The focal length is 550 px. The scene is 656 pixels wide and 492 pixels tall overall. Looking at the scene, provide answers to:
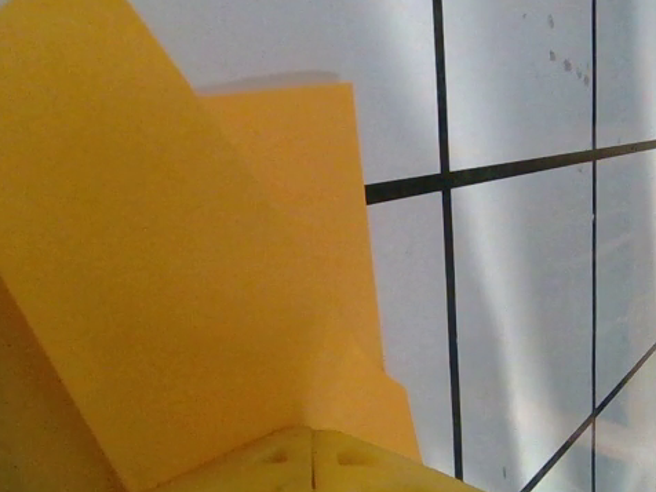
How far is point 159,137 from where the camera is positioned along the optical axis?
0.071 meters

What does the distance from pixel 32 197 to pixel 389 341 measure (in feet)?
0.251

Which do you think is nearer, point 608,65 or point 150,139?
point 150,139

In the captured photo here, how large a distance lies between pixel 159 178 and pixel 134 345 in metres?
0.022

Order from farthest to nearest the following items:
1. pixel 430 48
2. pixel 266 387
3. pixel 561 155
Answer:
pixel 561 155, pixel 430 48, pixel 266 387

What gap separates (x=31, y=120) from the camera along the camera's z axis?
0.060 metres

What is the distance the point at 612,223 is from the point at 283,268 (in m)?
0.177

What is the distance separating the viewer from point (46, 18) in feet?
0.199

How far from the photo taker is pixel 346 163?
0.331ft

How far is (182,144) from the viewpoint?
0.241 feet

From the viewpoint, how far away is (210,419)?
0.260ft

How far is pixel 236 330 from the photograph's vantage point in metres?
0.082

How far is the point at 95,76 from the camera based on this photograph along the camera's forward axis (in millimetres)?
64

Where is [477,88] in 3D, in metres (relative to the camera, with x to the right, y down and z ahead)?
(0.037, -0.038, 0.136)

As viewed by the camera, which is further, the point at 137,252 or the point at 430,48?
the point at 430,48

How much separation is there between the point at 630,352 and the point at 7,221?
25.9cm

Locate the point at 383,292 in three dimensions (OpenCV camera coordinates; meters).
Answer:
(0.011, 0.010, 0.113)

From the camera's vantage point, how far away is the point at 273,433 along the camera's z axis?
0.290ft

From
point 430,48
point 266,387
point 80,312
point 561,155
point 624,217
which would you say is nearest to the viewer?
point 80,312

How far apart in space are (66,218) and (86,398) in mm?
23

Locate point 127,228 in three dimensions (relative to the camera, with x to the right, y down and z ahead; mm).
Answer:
(-26, -2, 69)

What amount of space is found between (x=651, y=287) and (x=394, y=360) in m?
0.204
